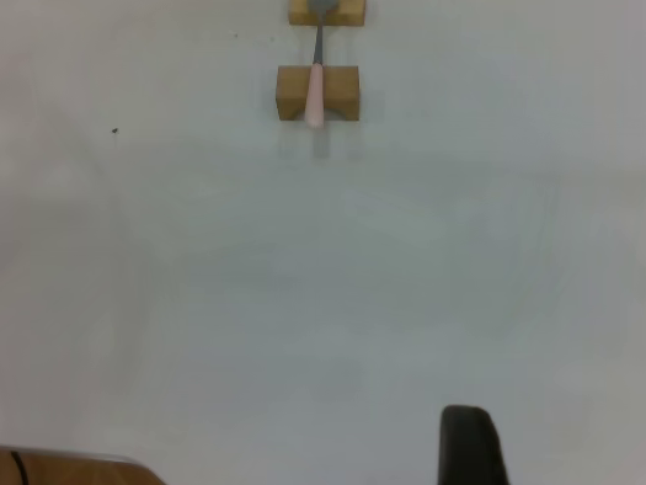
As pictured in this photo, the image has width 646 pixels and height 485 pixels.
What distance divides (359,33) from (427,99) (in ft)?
0.281

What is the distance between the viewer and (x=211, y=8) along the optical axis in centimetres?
64.0

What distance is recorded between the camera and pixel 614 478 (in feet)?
1.472

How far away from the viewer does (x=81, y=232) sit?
1.786 ft

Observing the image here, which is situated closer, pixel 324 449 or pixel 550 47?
pixel 324 449

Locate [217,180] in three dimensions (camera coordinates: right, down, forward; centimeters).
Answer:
(-7.9, -4.6, 56.0)

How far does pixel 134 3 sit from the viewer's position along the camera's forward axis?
0.646 m

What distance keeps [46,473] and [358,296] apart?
3.418ft

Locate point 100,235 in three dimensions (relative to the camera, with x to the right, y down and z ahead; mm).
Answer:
(-159, -5, 542)

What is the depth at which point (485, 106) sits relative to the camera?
581 millimetres

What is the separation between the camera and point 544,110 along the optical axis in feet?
1.893

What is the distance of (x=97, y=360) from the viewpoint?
1.636ft

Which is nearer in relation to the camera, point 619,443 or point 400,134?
point 619,443

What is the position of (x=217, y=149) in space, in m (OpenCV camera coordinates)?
(-0.080, -0.071, 0.572)

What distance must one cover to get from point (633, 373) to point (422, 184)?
193mm

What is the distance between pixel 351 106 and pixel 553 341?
225 millimetres

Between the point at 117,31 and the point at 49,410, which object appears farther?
the point at 117,31

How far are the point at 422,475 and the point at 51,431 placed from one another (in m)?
0.234

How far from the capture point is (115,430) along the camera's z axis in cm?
47.6

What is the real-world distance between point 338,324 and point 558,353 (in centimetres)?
14.4

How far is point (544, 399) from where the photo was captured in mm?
473
